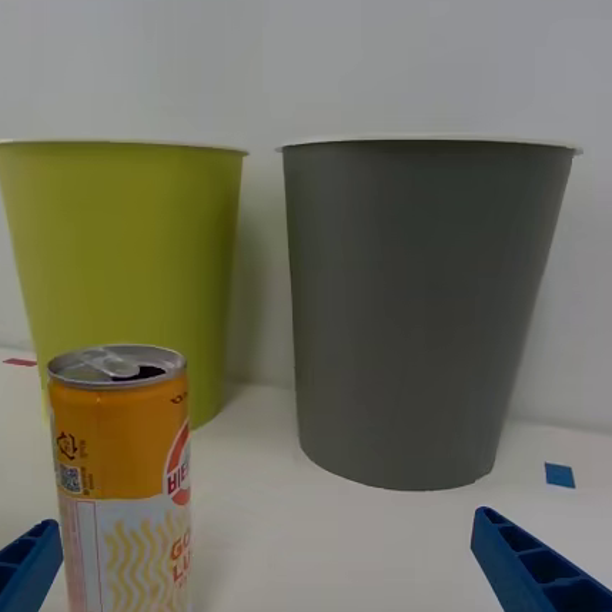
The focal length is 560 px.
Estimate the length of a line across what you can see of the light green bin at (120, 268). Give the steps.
True size ≈ 17.0 cm
Edges: (18, 272), (230, 290)
Apparent size = √((230 - 18)² + (290 - 272)²) = 213 px
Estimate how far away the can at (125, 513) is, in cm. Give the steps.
True size ≈ 4.9 cm
Edges: (60, 517), (189, 510)
Apparent size = √((189 - 60)² + (517 - 510)²) = 129 px
Depth = focal length · true size / apparent size = 560 · 4.9 / 129 = 21.3 cm
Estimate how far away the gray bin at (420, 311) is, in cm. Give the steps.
True size ≈ 23.0 cm
Edges: (429, 139), (429, 490)
Apparent size = 490 - 139 = 351 px
Depth = focal length · true size / apparent size = 560 · 23.0 / 351 = 36.7 cm
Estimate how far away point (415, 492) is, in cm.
39.3
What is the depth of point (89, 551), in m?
0.210
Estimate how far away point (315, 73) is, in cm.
49.4
